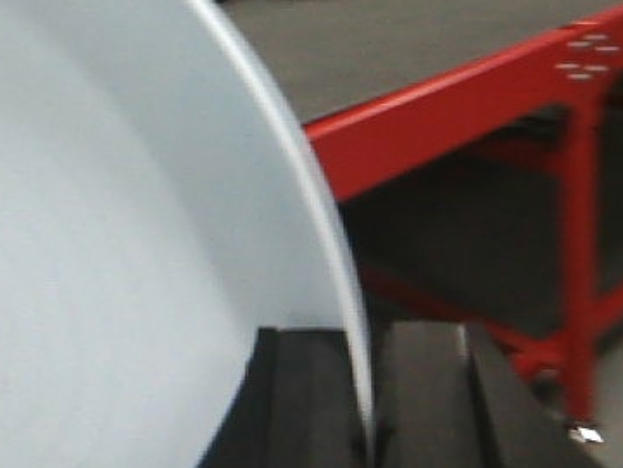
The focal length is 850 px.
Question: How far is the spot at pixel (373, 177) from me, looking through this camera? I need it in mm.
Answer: 956 mm.

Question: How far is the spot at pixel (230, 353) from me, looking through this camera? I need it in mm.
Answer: 143 mm.

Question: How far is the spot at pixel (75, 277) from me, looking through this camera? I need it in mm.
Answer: 157 mm.

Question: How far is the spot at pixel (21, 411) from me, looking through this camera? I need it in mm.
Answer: 166 mm.

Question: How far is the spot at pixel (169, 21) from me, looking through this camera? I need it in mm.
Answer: 124 mm.

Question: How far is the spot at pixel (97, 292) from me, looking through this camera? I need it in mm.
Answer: 156 mm.

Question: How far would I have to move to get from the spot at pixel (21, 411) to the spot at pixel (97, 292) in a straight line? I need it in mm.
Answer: 29 mm.

